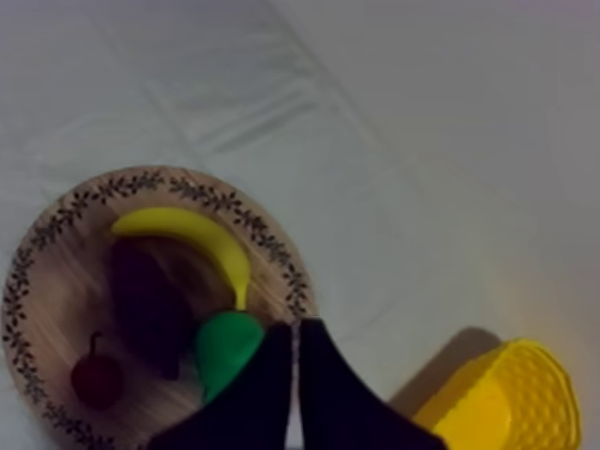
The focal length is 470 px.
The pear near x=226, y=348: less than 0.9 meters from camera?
yep
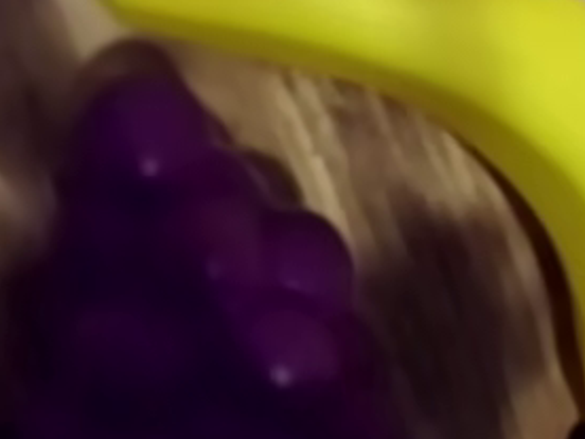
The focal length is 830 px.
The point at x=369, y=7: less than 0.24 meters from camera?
yep
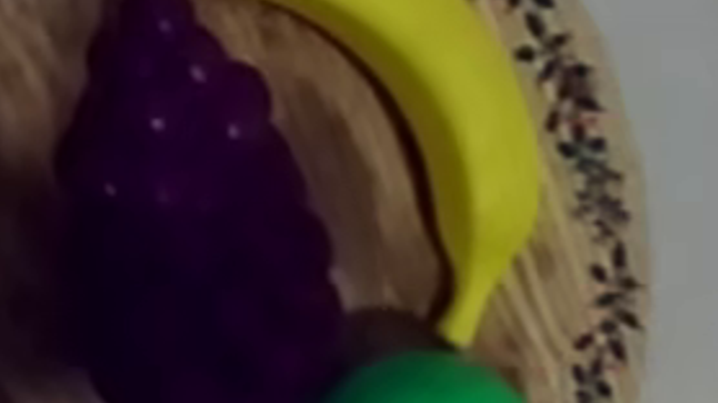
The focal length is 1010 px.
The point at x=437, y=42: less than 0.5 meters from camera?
yep
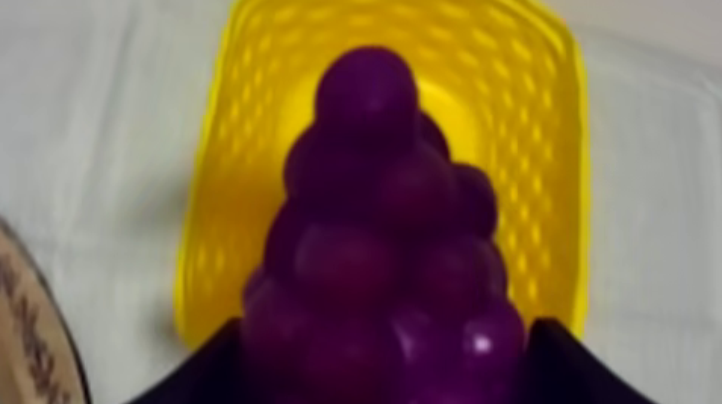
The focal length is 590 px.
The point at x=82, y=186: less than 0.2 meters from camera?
nope
